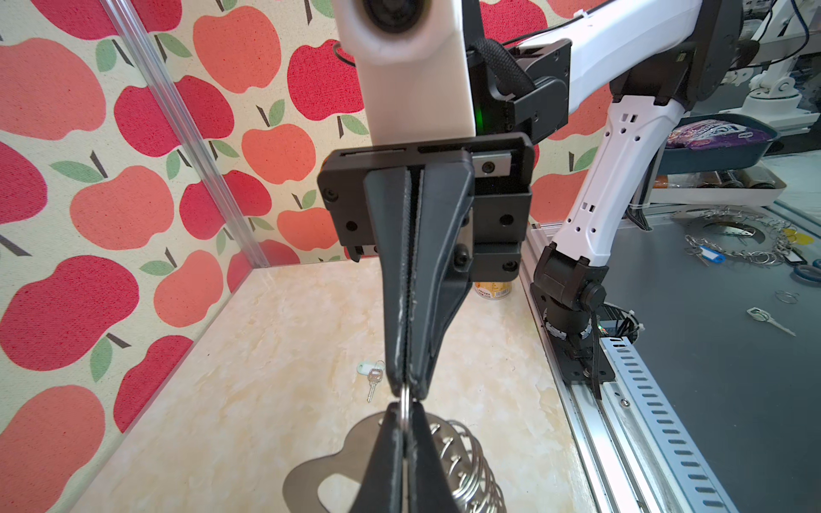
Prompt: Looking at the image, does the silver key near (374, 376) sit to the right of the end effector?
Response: no

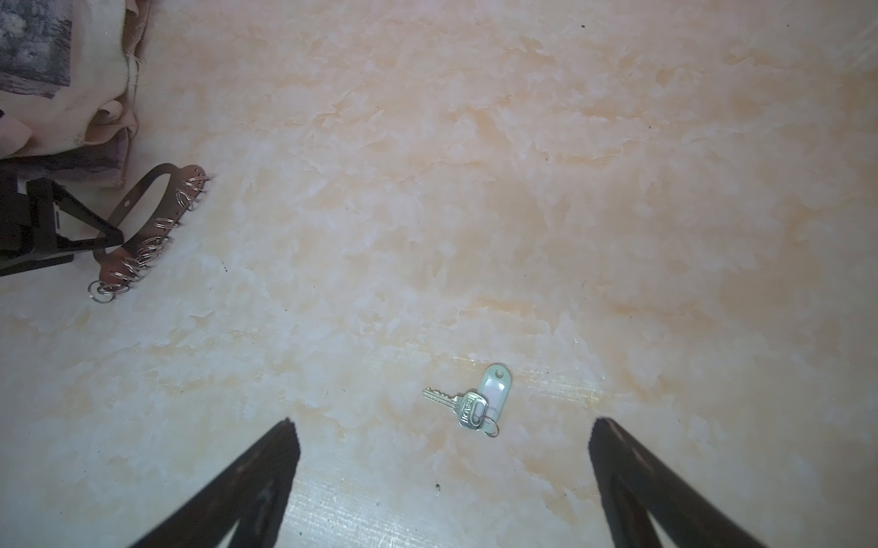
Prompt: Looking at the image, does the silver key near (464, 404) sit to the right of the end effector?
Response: yes

